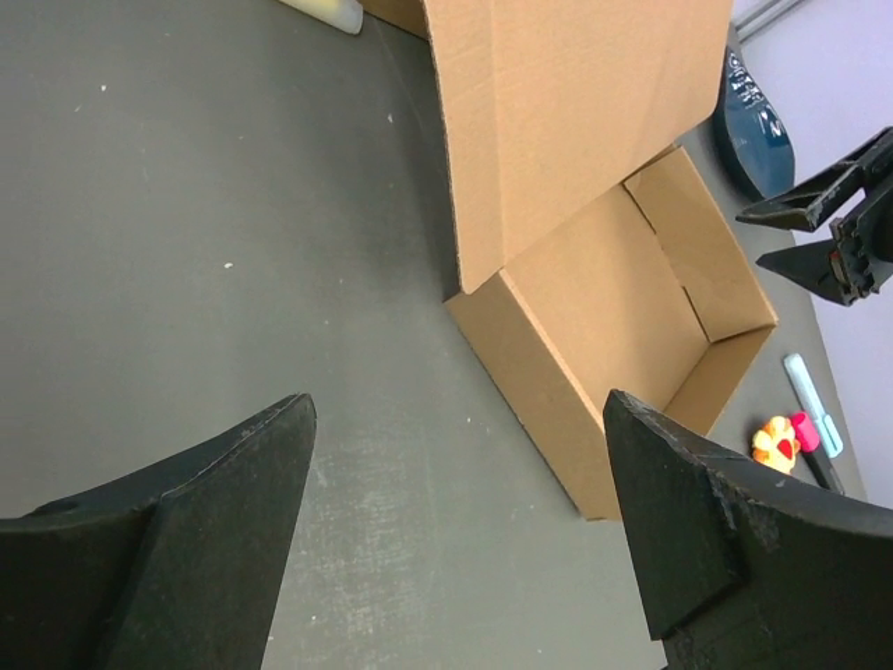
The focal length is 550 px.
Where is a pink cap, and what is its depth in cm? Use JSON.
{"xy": [804, 429], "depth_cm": 56.0}
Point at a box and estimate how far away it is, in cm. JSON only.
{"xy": [606, 275], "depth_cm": 45.8}
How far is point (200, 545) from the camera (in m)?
0.09
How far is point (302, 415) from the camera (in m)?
0.14
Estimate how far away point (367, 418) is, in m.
0.31
